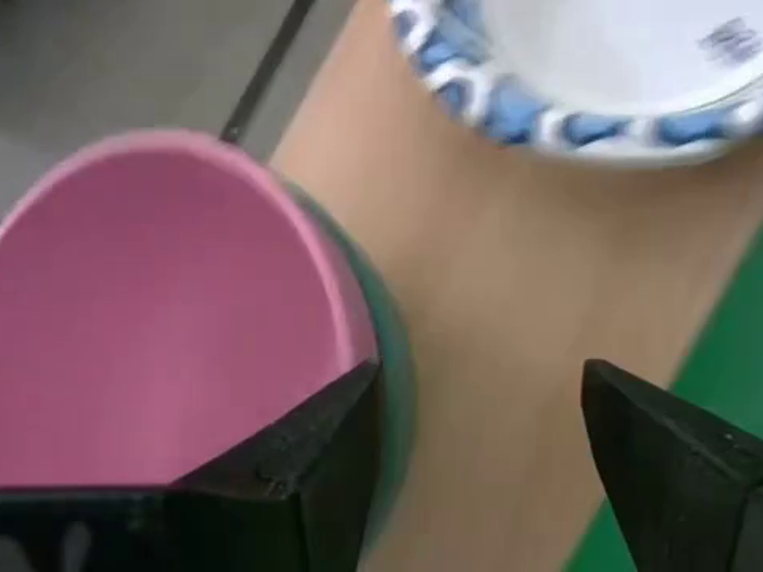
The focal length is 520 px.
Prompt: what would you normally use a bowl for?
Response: it's used for holding or serving food.

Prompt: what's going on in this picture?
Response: a close-up from a gripper camera shows black gripper fingers near a pink bowl-like container, with a patterned dish on a light brown surface.

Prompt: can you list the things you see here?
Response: pink container, greenish container, blue and white dish, black gripper fingers, tan surface, green area

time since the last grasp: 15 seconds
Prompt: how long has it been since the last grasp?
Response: 15 seconds

Prompt: Align with the blue-patterned bowl at column 641, row 65: left or right? Answer in a sentence.
Response: The blue-patterned bowl at column 641, row 65 lies to the gripper's right.

